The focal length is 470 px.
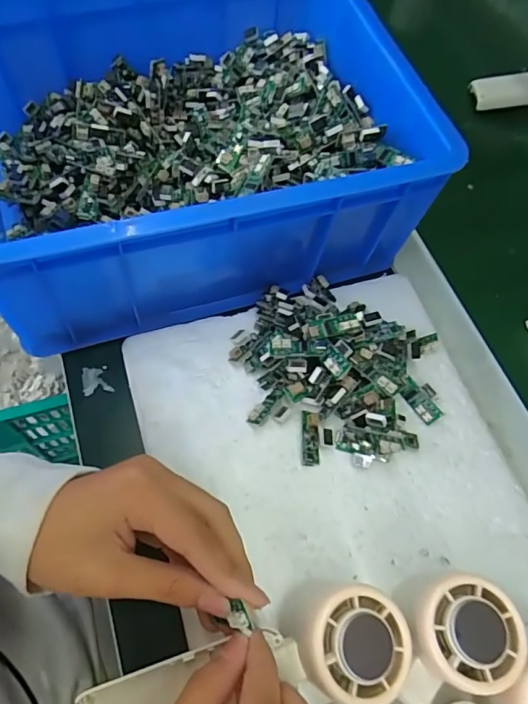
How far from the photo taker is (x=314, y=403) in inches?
13.54

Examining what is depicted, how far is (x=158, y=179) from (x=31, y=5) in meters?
0.154

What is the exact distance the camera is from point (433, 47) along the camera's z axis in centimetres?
73.4

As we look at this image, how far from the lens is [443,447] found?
345 millimetres

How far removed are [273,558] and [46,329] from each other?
0.229 m

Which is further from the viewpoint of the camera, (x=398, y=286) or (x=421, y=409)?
(x=398, y=286)

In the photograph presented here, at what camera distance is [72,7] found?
367mm

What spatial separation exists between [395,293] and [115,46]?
32.5cm

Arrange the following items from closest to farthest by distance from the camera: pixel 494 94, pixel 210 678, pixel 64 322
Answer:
1. pixel 210 678
2. pixel 64 322
3. pixel 494 94

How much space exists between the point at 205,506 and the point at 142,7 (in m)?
0.397

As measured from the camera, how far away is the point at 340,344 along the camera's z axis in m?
0.338

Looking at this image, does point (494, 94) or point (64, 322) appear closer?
point (64, 322)

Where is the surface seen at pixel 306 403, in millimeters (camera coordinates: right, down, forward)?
(31, 39, 345)

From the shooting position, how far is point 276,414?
0.340 m

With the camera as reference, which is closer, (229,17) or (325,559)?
(325,559)

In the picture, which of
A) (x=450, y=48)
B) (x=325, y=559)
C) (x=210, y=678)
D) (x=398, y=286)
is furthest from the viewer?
(x=450, y=48)

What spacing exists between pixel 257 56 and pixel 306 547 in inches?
16.30

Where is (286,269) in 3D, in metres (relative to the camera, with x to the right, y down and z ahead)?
(0.018, -0.067, 0.384)

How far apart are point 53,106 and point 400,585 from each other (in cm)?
46.9

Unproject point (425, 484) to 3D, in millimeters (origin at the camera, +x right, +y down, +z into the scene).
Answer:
(114, 94, 333)

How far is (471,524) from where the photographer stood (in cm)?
32.2

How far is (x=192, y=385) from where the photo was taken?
35.1cm

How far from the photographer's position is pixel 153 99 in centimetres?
42.1
